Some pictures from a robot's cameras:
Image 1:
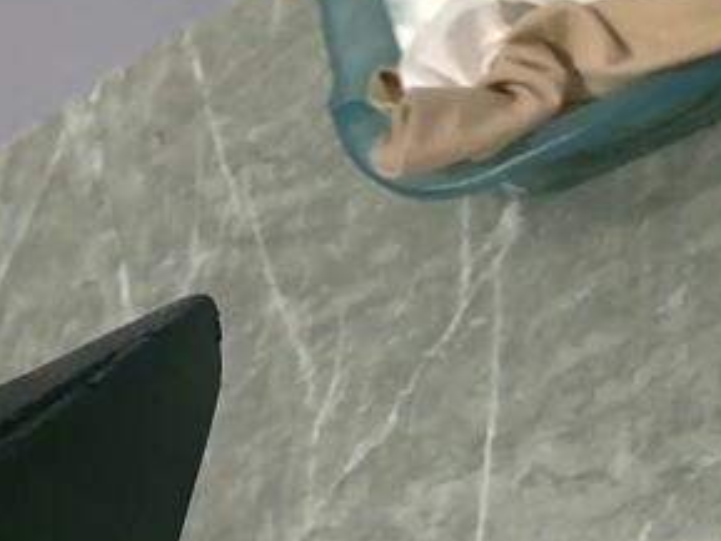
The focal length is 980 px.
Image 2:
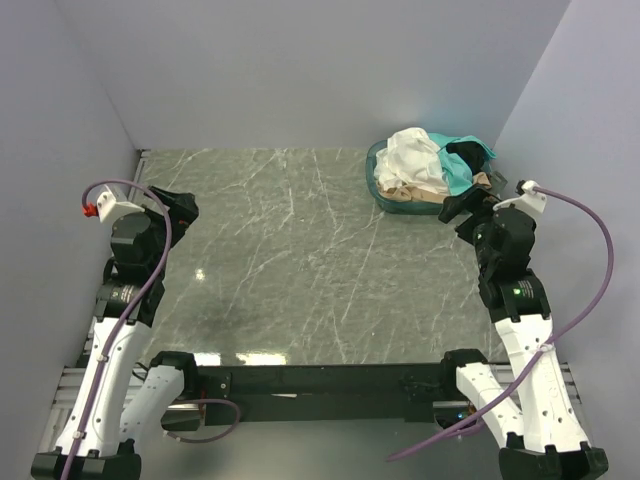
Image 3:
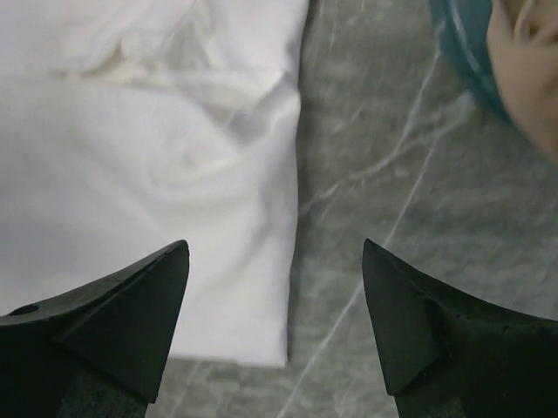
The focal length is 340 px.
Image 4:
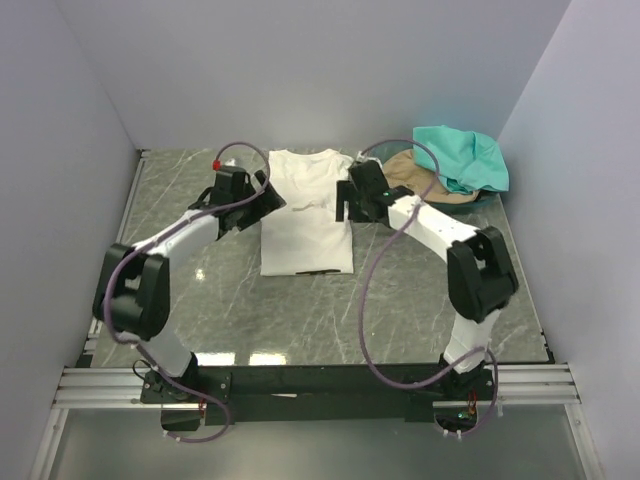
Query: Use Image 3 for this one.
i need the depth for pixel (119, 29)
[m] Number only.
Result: 0.211
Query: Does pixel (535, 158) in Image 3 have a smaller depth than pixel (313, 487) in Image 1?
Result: yes
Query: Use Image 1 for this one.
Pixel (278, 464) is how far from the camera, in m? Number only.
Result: 0.546
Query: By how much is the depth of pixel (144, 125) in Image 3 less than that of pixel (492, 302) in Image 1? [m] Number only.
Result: 0.275
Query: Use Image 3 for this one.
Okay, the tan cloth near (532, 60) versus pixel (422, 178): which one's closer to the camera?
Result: tan cloth near (532, 60)
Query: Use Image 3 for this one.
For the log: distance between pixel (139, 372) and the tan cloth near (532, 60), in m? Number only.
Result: 0.164
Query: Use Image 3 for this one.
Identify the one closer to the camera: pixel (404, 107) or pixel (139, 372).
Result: pixel (139, 372)
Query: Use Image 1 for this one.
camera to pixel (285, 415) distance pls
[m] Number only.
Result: 0.554
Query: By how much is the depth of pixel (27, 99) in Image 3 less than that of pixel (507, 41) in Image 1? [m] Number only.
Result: 0.177
